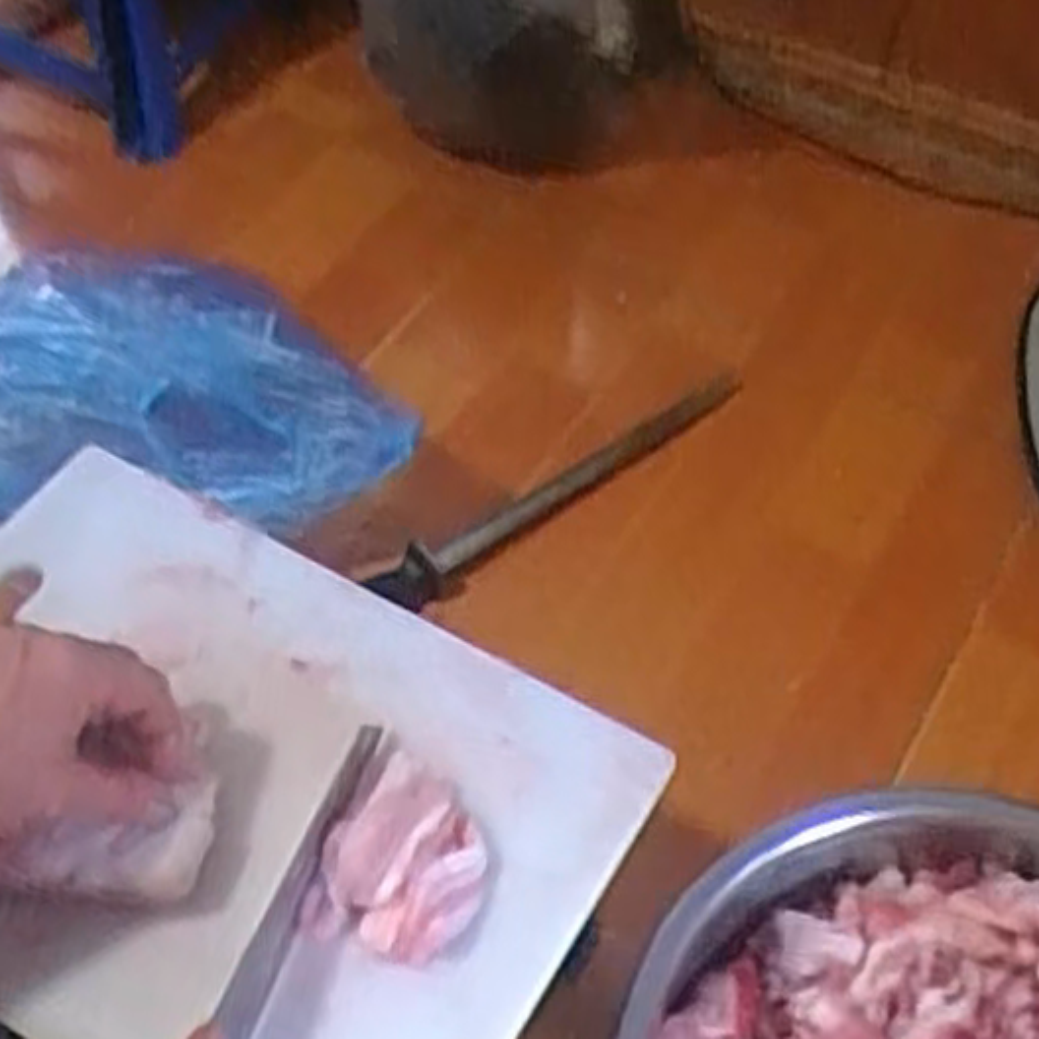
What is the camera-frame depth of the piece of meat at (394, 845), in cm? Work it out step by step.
Edge pixels: (433, 770), (371, 953)
Real span across the line of sight ~ 8.1 cm
Span in pixels = sqrt((433 - 371)**2 + (953 - 770)**2) = 193 px
Focal length ~ 1500 px
Distance = focal length * real span / span in pixels = 1500 * 8.1 / 193 = 63.0 cm
